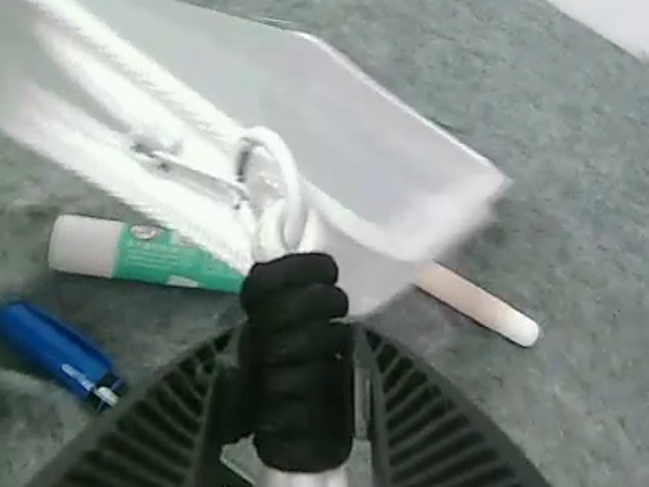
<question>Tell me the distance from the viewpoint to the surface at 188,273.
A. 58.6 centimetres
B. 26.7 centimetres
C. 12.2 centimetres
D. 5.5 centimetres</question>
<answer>B.</answer>
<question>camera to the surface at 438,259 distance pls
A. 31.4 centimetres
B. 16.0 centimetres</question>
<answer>A.</answer>
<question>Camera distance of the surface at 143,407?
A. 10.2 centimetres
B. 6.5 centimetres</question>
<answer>A.</answer>
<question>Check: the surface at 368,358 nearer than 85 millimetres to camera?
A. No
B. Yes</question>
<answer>A.</answer>
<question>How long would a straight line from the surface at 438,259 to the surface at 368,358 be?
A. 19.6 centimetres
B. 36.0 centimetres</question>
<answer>A.</answer>
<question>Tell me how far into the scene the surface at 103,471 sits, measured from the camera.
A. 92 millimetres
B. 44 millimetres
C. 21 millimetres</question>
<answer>A.</answer>
